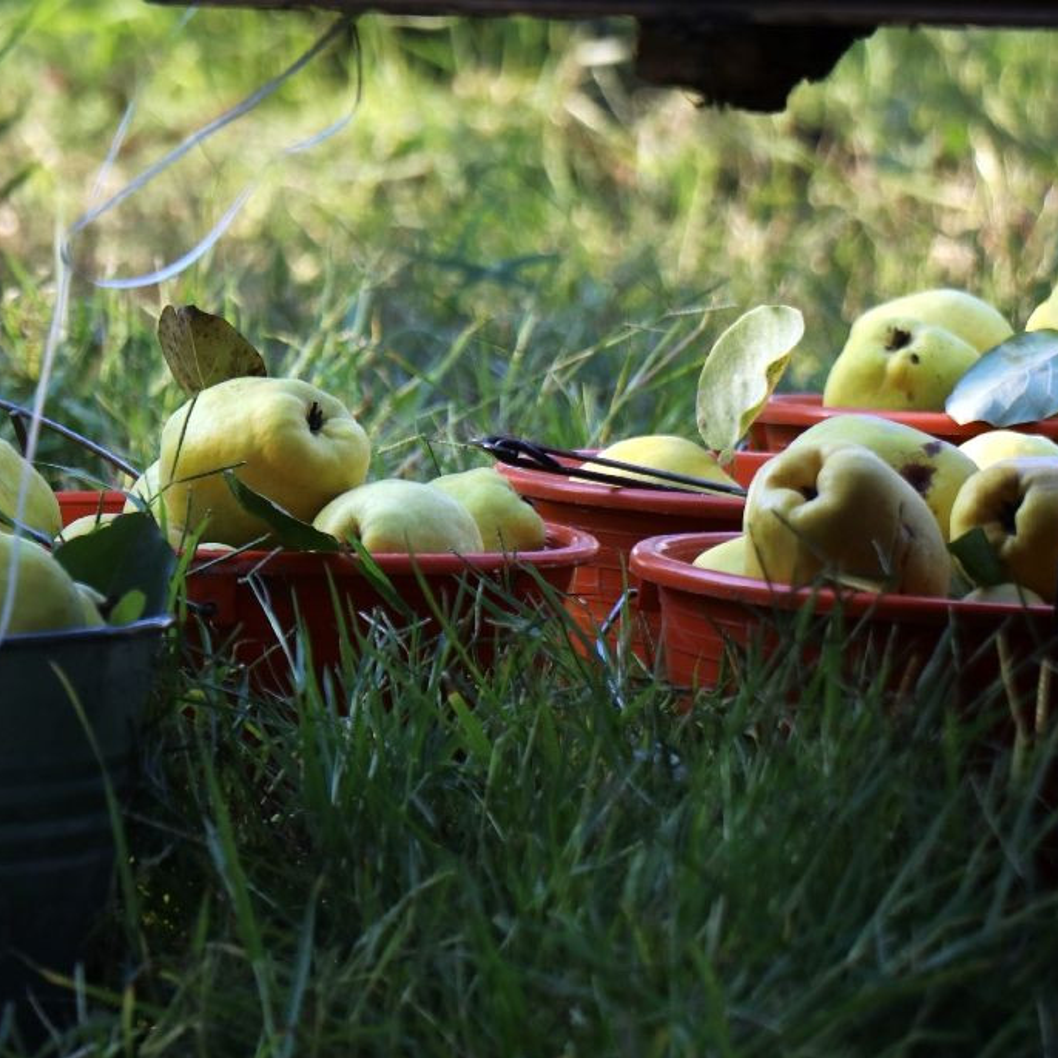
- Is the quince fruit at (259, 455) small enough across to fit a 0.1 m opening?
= Yes
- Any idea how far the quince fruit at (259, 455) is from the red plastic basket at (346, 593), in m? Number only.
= 0.11
